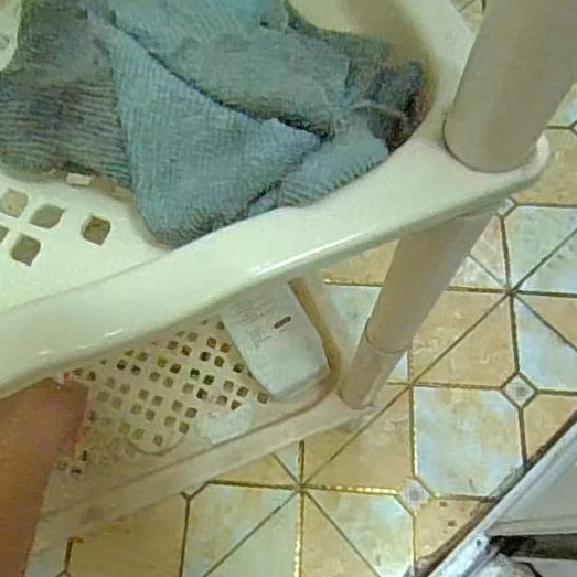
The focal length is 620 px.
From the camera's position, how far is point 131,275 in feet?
0.60

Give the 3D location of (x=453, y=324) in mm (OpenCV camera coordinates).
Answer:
(173, 38, 654)

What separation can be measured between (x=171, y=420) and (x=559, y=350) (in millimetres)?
398

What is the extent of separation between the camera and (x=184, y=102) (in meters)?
0.18

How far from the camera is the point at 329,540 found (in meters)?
0.58

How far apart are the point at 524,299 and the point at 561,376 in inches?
3.42

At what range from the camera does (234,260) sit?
0.585 ft

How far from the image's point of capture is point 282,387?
49.3 cm

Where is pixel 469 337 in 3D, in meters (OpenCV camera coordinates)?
(0.187, 0.050, 0.648)

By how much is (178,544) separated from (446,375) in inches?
12.17

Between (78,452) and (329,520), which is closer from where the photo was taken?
(78,452)

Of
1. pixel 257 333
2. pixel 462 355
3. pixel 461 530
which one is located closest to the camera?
pixel 257 333

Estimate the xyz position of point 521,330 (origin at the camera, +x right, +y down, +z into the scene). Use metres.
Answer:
(0.241, 0.044, 0.652)

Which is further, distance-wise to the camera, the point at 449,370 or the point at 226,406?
the point at 449,370

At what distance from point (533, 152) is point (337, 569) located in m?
0.48

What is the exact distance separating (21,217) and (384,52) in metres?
0.14

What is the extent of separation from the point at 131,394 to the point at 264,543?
0.19m

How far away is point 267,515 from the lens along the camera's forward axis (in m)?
0.59

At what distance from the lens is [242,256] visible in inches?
7.01

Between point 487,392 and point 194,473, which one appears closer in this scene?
point 194,473

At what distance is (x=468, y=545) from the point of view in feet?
1.84

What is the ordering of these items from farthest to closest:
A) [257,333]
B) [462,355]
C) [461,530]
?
[462,355] → [461,530] → [257,333]

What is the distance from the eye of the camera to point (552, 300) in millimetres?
668
